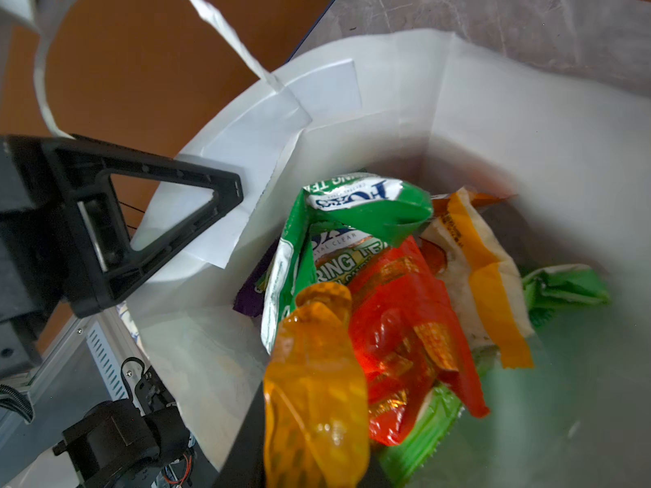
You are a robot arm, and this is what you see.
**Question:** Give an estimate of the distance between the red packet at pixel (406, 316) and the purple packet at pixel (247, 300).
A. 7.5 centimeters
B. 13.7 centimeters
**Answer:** B. 13.7 centimeters

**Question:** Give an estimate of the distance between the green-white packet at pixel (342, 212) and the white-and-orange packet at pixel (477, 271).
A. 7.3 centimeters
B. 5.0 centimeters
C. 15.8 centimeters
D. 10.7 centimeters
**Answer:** A. 7.3 centimeters

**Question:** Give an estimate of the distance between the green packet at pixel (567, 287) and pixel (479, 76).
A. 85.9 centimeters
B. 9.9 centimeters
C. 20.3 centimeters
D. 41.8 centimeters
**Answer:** B. 9.9 centimeters

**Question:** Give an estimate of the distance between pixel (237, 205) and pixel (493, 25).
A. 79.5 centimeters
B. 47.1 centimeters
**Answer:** B. 47.1 centimeters

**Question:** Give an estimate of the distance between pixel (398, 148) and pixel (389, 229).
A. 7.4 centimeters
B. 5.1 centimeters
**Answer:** A. 7.4 centimeters

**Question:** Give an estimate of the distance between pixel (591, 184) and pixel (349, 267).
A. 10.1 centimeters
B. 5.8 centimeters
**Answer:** A. 10.1 centimeters

